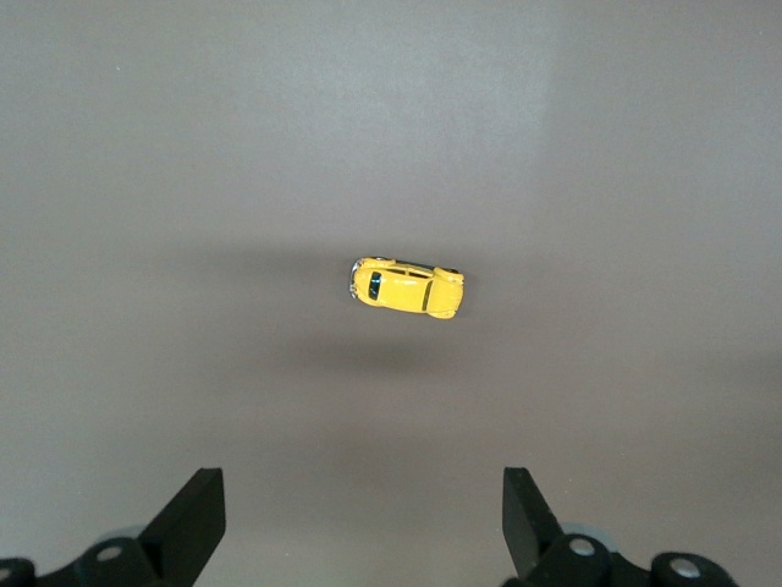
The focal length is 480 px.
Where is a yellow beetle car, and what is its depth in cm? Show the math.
Pixel: (406, 286)
Edge pixels: (351, 277), (462, 296)
Size in pixels = √((462 - 351)² + (296 - 277)²) = 113 px
Real size ≈ 10.7 cm
Distance from the camera = focal length × real size / size in pixels = 480 × 10.7 / 113 = 45.5 cm
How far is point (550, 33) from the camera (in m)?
0.41
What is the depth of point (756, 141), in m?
0.45
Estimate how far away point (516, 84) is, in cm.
42.5
